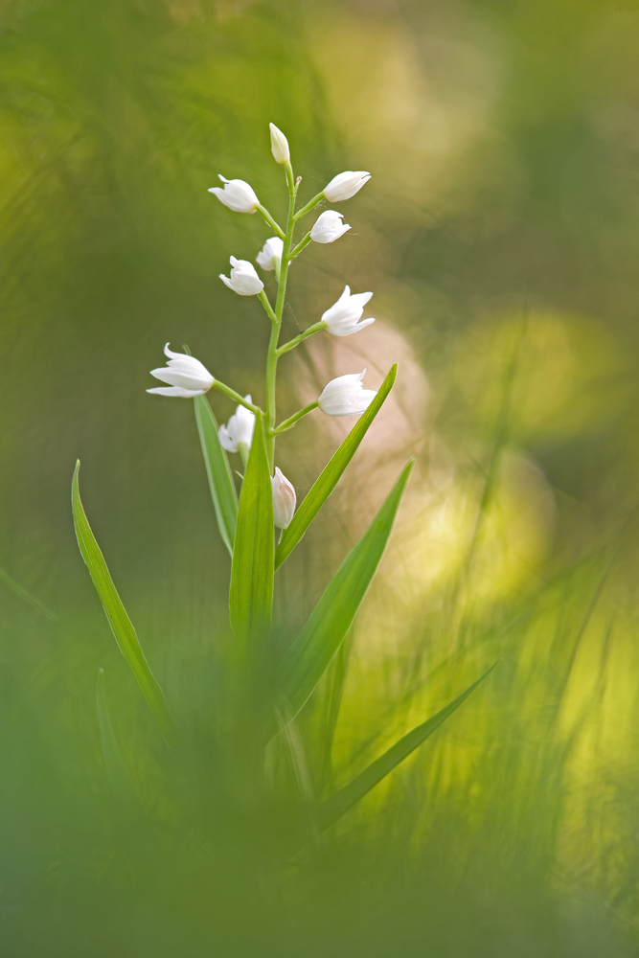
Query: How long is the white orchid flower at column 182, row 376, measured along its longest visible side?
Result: I make the white orchid flower at column 182, row 376 about 1.9 cm.
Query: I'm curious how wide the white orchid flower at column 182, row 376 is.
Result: 1.3 cm, roughly.
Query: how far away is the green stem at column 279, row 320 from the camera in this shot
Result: 22.3 cm from the camera.
